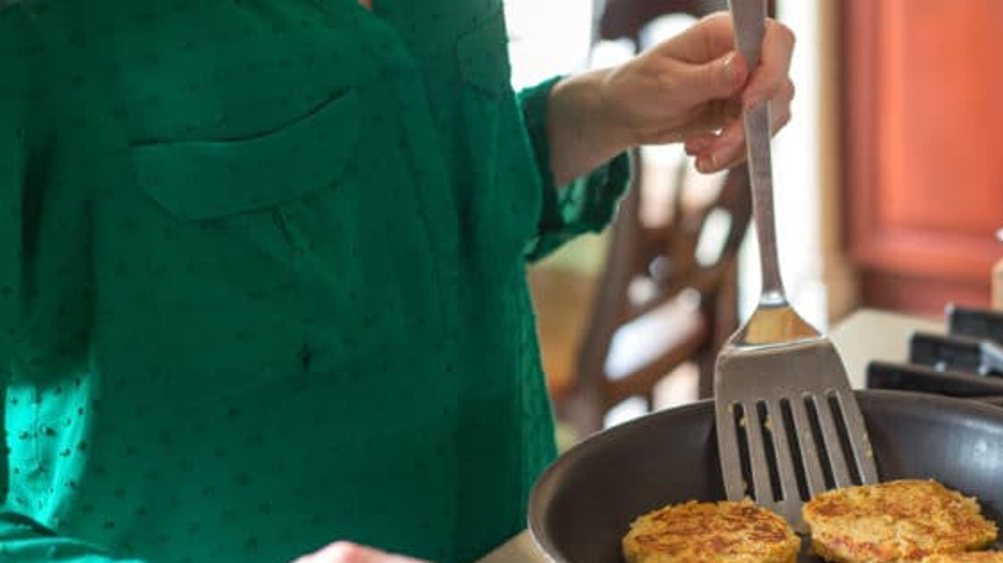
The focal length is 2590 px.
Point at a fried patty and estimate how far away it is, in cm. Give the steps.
Pixel: (894, 524)
Edges: (809, 526), (993, 522)
Span in the image = √((993 - 809)² + (526 - 522)²) = 184 px
Physical span ≈ 8.7 cm
Depth = focal length · physical span / span in the image = 2590 · 8.7 / 184 = 122.5 cm
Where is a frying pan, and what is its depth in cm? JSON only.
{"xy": [905, 444], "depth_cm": 129.4}
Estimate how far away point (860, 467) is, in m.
1.265
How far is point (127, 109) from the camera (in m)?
1.203
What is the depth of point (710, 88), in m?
1.405
